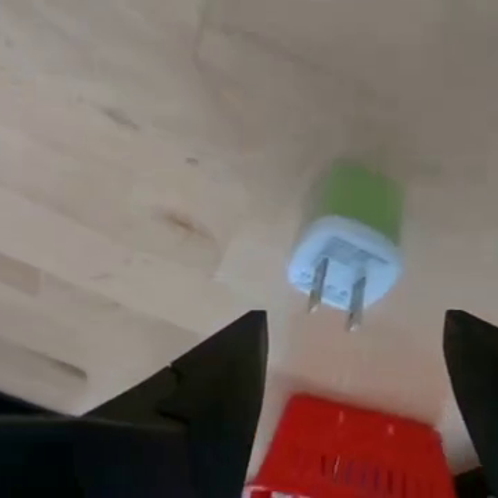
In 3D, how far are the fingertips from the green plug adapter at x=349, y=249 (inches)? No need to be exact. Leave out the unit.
1
